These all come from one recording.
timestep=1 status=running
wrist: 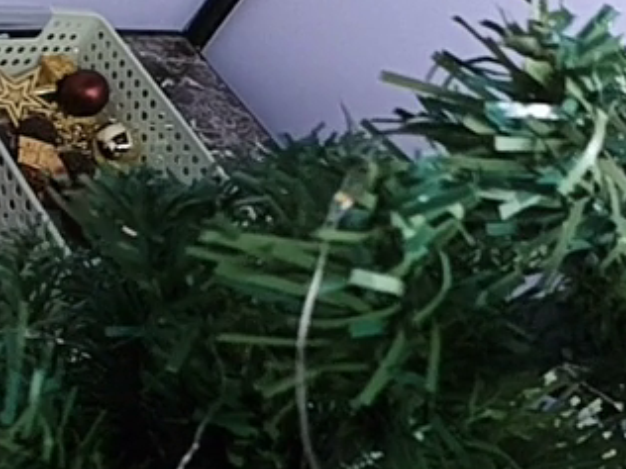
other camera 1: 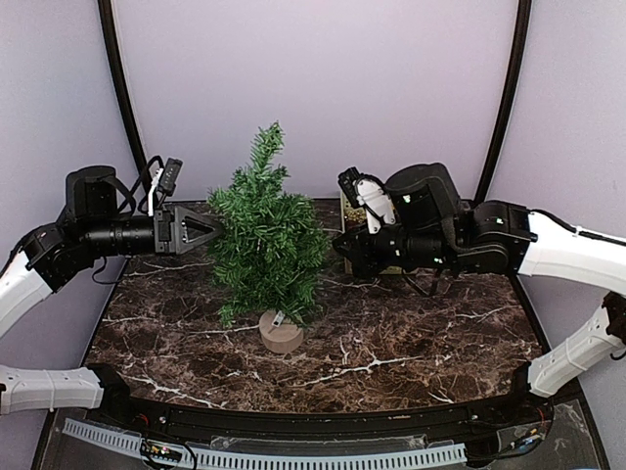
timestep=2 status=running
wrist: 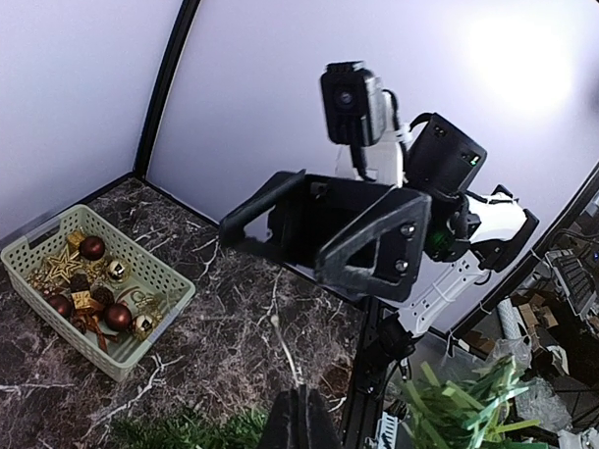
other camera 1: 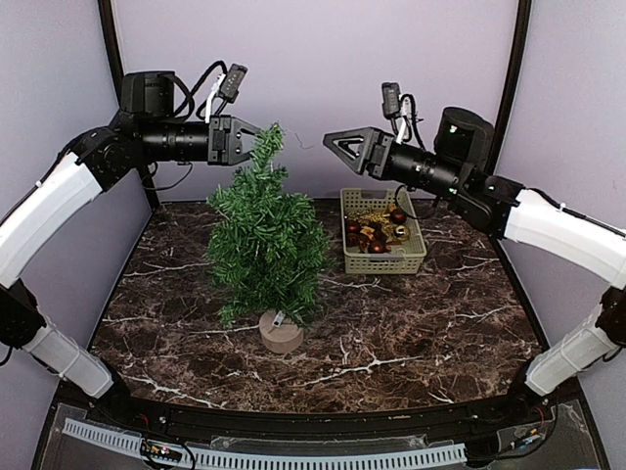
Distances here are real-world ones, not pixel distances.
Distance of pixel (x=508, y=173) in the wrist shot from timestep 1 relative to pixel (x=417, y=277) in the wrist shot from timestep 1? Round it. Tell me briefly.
Best guess: 2 cm.
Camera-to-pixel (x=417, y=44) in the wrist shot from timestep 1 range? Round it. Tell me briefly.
About 85 cm from the camera.
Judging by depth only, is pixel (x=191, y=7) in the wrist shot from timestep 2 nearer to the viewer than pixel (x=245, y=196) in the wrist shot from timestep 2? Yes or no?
Yes
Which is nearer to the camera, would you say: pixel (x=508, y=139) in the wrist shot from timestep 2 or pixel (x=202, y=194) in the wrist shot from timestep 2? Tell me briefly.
Pixel (x=508, y=139) in the wrist shot from timestep 2 sits closer.
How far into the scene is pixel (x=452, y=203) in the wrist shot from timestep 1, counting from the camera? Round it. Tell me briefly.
Roughly 9 cm.
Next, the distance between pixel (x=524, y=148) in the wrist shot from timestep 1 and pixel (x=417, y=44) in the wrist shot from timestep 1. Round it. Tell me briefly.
80 cm or so.
